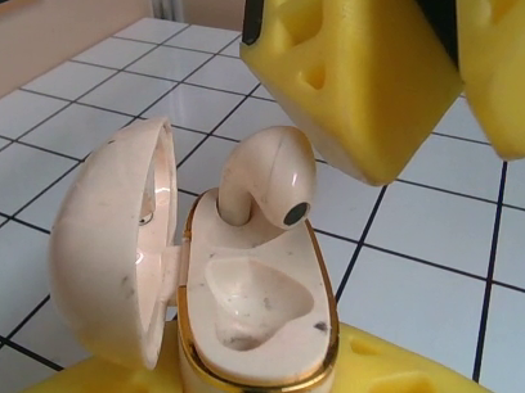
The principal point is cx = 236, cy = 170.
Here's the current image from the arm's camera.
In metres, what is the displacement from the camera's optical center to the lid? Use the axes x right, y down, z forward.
(-0.014, 0.011, 0.058)

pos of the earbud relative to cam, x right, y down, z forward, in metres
(0.005, 0.000, 0.083)

